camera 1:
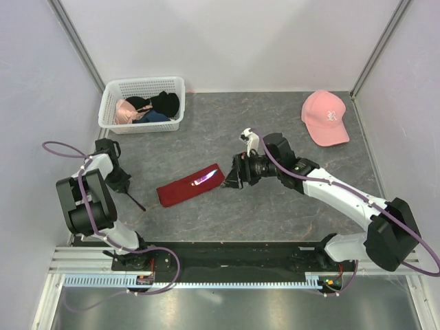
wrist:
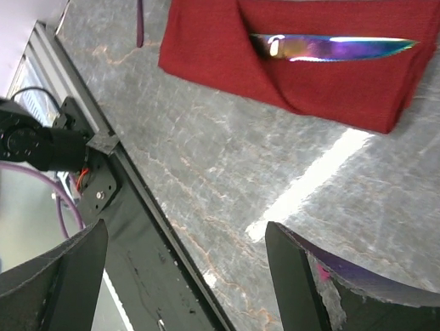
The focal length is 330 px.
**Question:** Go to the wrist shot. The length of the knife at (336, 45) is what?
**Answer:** 4.7 inches

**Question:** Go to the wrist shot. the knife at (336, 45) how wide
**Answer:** 0.8 inches

